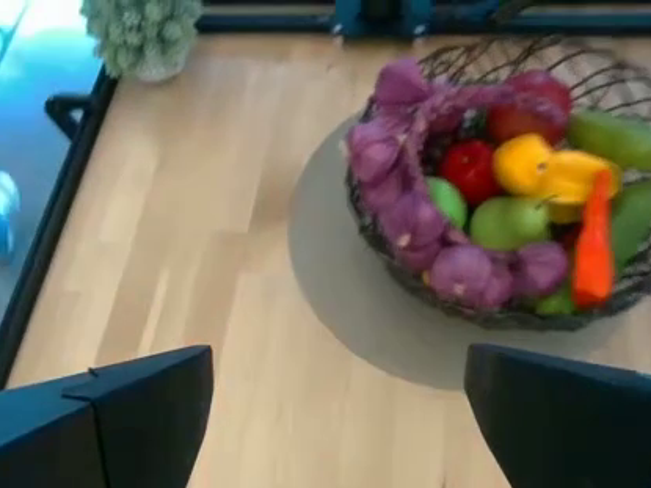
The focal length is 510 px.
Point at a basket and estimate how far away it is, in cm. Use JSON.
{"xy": [521, 173], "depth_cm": 44.9}
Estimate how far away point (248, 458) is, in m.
0.484
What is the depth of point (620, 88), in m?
0.599
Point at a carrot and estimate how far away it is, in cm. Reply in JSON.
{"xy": [595, 244], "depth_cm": 42.1}
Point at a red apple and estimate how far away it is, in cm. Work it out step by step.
Location: (471, 165)
Edges: (462, 141), (476, 205)
Size in the image = sqrt((476 - 462)^2 + (205 - 141)^2) = 66 px
Real size ≈ 6.7 cm
Depth = focal length * real size / size in the image = 510 * 6.7 / 66 = 51.8 cm
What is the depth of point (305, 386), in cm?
50.6
